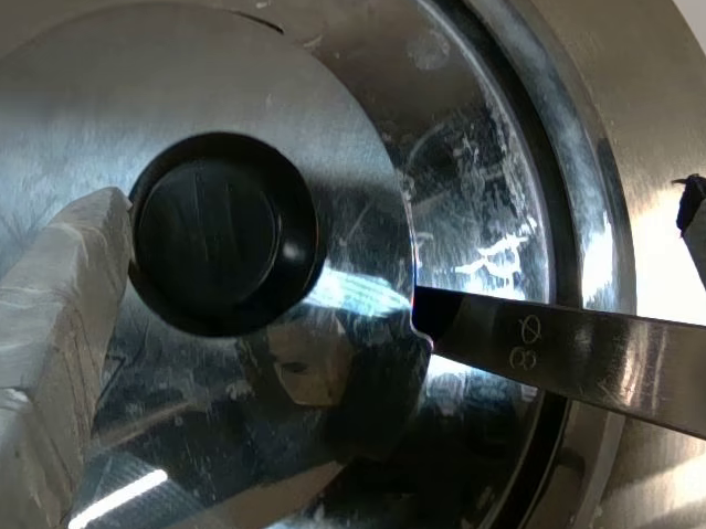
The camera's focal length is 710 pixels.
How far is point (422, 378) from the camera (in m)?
0.169
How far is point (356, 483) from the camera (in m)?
0.161
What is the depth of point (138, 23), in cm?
18.7
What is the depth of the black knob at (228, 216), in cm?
15.3
